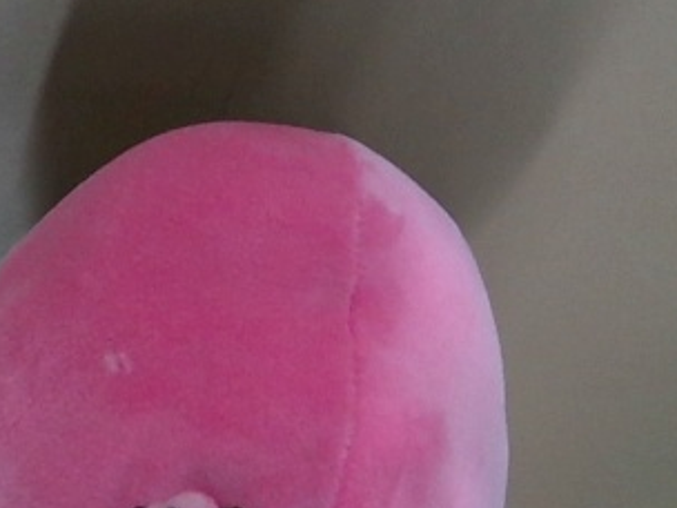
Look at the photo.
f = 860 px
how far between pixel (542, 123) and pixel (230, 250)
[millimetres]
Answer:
163 mm.
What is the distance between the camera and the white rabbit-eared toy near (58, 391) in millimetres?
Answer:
No white rabbit-eared toy in view, so I can't say.
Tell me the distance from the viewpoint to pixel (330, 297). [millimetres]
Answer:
177 mm.
